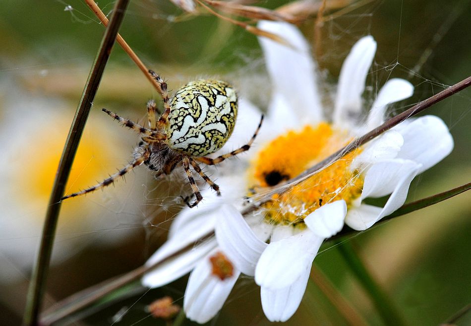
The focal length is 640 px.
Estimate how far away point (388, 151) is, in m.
0.07
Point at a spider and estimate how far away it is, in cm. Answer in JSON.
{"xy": [184, 132], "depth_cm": 8.0}
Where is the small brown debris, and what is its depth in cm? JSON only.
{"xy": [163, 308], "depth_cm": 7.5}
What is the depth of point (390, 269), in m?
0.10
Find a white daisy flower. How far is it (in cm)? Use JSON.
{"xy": [307, 197], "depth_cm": 7.8}
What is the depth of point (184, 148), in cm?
8.2
